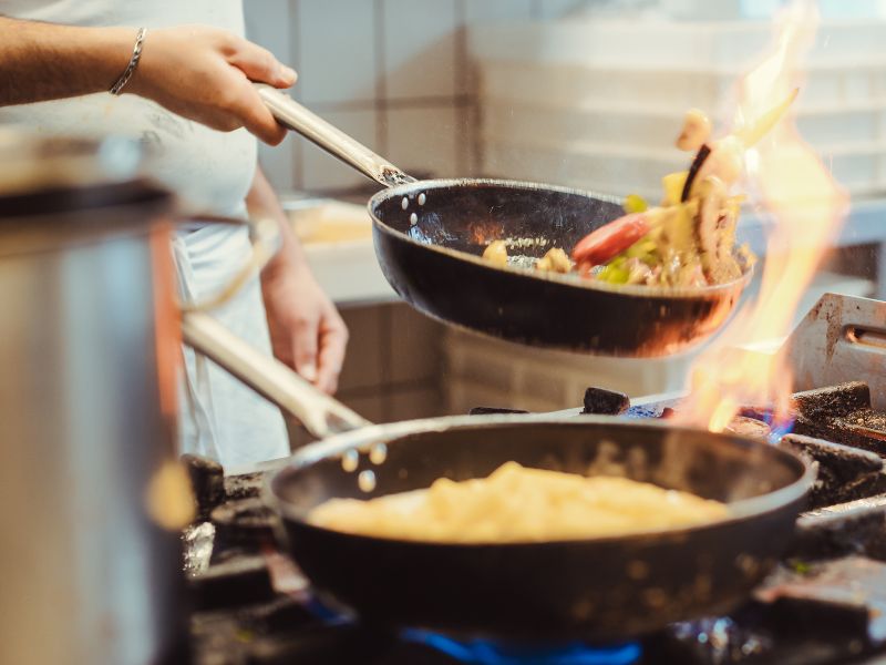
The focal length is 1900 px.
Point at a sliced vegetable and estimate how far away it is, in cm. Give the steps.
Location: (611, 238)
Opposite edges: (574, 258), (647, 220)
Size in the image = sqrt((647 - 574)**2 + (258 - 220)**2) = 82 px
Real size ~ 5.6 cm
Depth = focal length * real size / size in the image = 1900 * 5.6 / 82 = 129.8 cm
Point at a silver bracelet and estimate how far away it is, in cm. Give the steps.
Location: (132, 62)
Opposite edges: (116, 93), (146, 28)
Size in the image = sqrt((146 - 116)**2 + (93 - 28)**2) = 72 px
Real size ~ 5.4 cm
Depth = focal length * real size / size in the image = 1900 * 5.4 / 72 = 142.5 cm
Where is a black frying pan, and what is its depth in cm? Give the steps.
Location: (524, 571)
Opposite edges: (271, 482), (776, 553)
Size in the image = sqrt((776 - 271)**2 + (553 - 482)**2) = 510 px
Real size ~ 24.8 cm
Depth = focal length * real size / size in the image = 1900 * 24.8 / 510 = 92.4 cm
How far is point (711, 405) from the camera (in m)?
1.33
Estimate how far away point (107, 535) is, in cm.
85.9
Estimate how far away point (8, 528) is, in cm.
83.8
